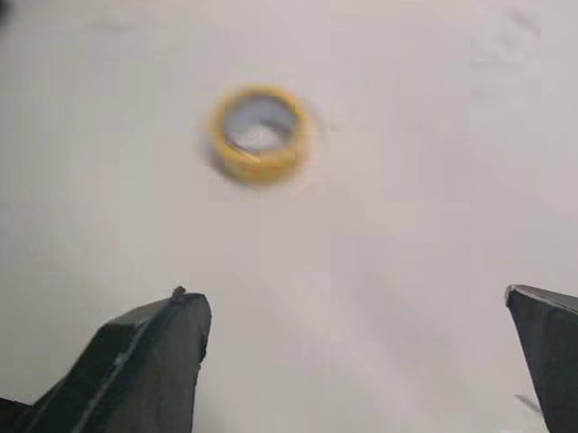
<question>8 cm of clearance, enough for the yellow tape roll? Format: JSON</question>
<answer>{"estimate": true}</answer>
